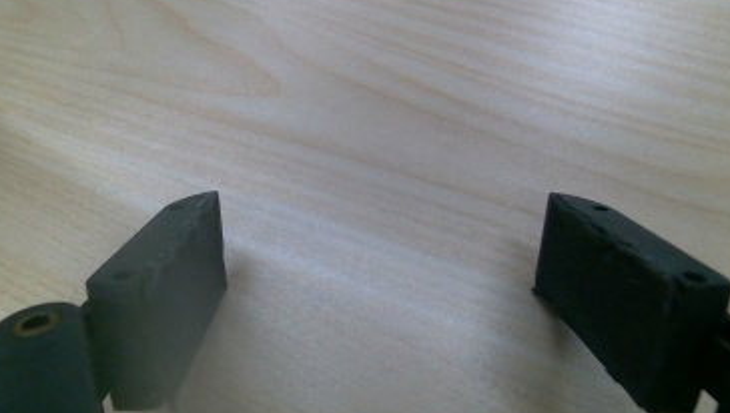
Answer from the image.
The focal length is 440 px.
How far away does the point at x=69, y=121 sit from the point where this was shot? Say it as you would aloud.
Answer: Five inches
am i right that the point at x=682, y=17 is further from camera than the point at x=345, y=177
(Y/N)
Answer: Y
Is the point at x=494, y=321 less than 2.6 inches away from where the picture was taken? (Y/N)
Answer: N
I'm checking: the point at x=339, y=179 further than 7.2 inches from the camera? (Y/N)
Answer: N
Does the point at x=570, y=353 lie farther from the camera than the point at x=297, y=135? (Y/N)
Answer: N
